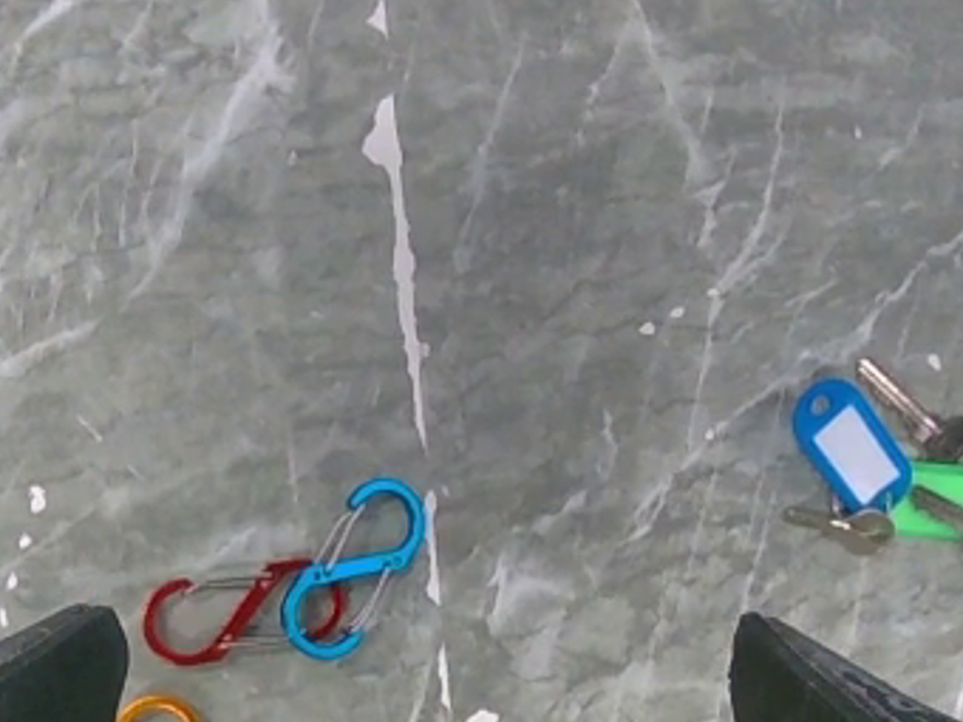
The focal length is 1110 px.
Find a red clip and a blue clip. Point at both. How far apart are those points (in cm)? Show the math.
Red clip: pixel (233, 641), depth ≈ 28.3 cm
Blue clip: pixel (329, 570), depth ≈ 28.5 cm
Gap in the image plane ≈ 3.0 cm
Depth gap = 28.5 − 28.3 = 0.2 cm
Straight-line distance = √(gap in the image plane² + depth gap²) = √(3.0² + 0.2²) = 3.0 cm
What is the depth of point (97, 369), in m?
0.288
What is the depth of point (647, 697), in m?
0.308
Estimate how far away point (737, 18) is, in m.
0.339
